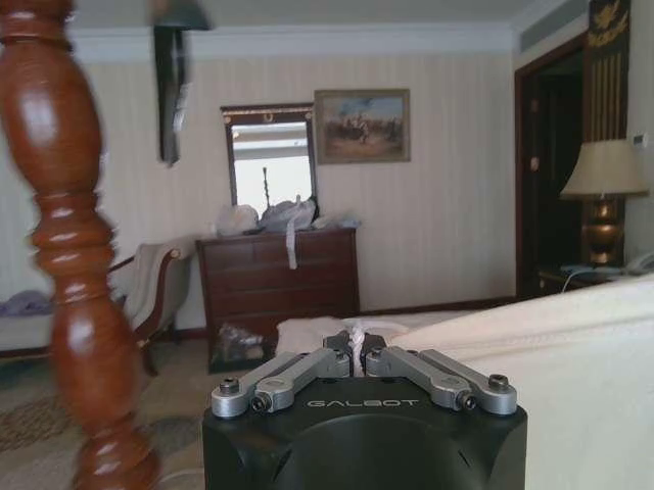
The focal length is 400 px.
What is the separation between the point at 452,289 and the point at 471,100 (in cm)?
170.3

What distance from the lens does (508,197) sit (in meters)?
3.684

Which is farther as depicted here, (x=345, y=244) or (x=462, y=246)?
(x=462, y=246)

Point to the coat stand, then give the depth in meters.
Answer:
(72,246), 0.373 meters

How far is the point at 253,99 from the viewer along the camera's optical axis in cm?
332.9

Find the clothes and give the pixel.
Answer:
(573,388)

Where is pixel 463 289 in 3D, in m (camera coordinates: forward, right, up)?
(3.737, 1.250, -0.365)

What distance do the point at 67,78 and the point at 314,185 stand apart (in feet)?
10.117

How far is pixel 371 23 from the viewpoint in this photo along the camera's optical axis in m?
3.321

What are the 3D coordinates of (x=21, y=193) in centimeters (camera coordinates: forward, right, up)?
(317.6, -244.5, 45.2)

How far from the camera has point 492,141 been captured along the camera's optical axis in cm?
360.7

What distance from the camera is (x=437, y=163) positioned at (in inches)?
140.77

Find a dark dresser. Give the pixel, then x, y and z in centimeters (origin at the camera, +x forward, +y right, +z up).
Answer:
[277, 281], at (301.5, -38.4, -23.3)

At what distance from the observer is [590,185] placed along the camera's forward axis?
7.491 ft

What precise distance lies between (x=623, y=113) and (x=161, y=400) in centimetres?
328.5

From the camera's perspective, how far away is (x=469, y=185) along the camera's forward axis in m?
3.631

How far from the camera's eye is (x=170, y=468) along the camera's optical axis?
1728 mm

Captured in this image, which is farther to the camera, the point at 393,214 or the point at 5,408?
the point at 393,214

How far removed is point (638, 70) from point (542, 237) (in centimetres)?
157.2

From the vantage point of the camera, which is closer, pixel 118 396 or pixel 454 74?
pixel 118 396
